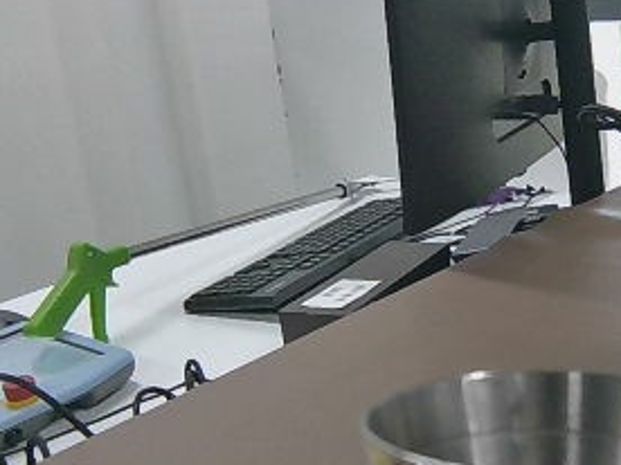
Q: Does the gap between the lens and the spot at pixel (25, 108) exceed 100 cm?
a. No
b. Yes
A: b.
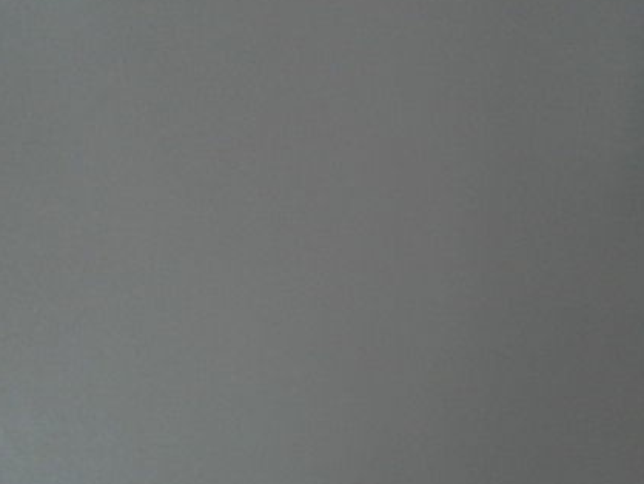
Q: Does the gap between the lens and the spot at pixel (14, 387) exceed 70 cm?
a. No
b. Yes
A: a.
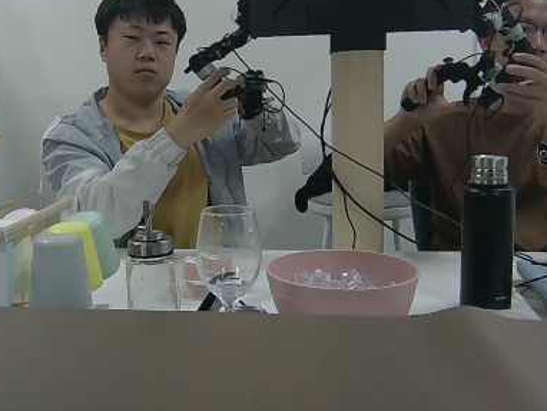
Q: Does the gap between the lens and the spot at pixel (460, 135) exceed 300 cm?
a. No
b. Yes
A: a.
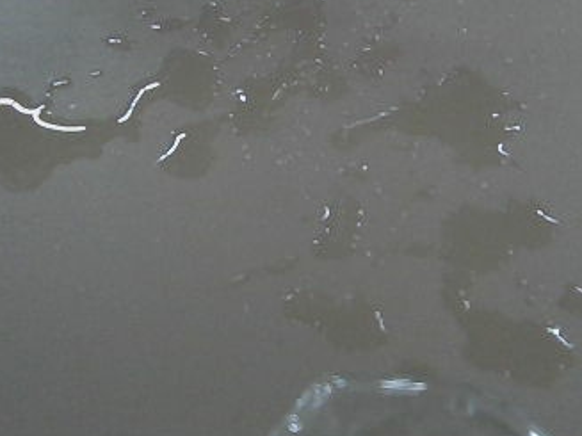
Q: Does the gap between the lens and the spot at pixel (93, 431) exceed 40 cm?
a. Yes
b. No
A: b.
